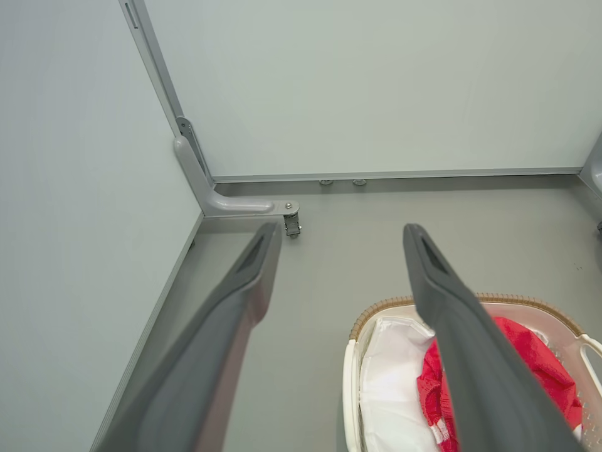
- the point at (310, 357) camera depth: 527 mm.
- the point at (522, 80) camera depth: 559 mm.
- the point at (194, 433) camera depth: 55 mm.
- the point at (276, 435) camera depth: 454 mm.
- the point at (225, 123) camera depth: 691 mm.
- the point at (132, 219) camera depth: 478 mm.
